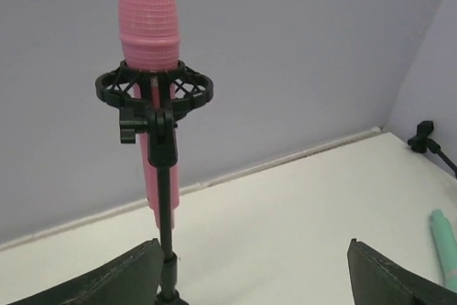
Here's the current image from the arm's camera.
Would the gripper still be short of the pink microphone at (148, 14) after advancing 10 centimetres in the direction it points?
=> Yes
does the tool need to go right to center on the pink microphone at (148, 14)
=> No
How much approach distance remains between the fingertips and the tripod stand at (137, 116)? Tell me briefly.
=> 12.0 centimetres more.
Measure the sideways offset of the tripod stand at (137, 116) from the jaws. Tell me briefly.
=> Something like 8.3 centimetres to the left.
